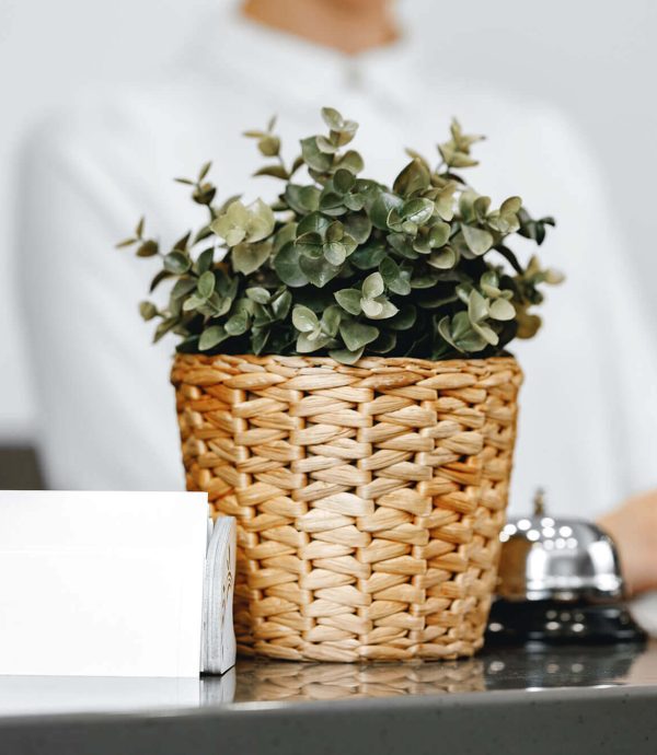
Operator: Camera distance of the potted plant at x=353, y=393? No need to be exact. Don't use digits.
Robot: seventy-seven centimetres
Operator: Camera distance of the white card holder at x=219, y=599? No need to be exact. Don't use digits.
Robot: seventy-four centimetres
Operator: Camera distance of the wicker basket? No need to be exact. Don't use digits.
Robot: seventy-eight centimetres
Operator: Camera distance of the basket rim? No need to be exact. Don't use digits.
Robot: seventy-seven centimetres
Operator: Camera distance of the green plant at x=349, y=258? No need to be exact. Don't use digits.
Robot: seventy-nine centimetres
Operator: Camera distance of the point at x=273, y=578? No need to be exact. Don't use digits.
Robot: seventy-nine centimetres
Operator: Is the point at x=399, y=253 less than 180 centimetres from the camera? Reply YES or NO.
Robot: YES
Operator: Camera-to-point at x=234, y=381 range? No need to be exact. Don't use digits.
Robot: seventy-nine centimetres
